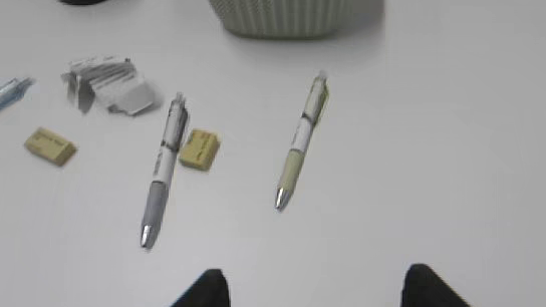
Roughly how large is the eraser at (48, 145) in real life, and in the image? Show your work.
True size ≈ 3.4 cm
Edge pixels: (30, 136), (69, 156)
Size in pixels = sqrt((69 - 30)^2 + (156 - 136)^2) = 44 px
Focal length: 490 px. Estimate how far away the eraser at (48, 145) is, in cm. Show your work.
Depth = focal length * true size / size in pixels = 490 * 3.4 / 44 = 37.9 cm
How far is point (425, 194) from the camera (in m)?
0.394
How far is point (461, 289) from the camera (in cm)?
35.9
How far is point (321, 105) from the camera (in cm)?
43.1
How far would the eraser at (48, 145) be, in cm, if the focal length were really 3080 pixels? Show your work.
Depth = focal length * true size / size in pixels = 3080 * 3.4 / 44 = 238.0 cm
